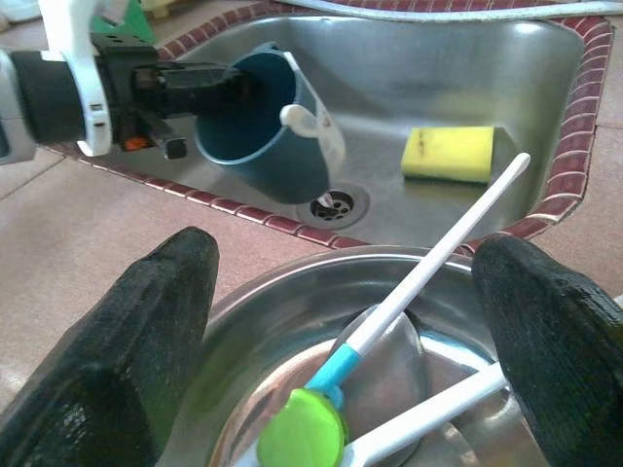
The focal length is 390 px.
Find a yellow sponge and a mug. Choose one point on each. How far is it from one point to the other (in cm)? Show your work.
Yellow sponge: pixel (451, 153), depth ≈ 42.9 cm
Mug: pixel (277, 138), depth ≈ 22.8 cm
Offset in the image plane ≈ 17.6 cm
Depth offset = 42.9 − 22.8 = 20.1 cm
Straight-line distance = √(offset in the image plane² + depth offset²) = √(17.6² + 20.1²) = 26.7 cm
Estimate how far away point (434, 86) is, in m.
0.44
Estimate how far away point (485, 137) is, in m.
0.42
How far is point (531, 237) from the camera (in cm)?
16.9
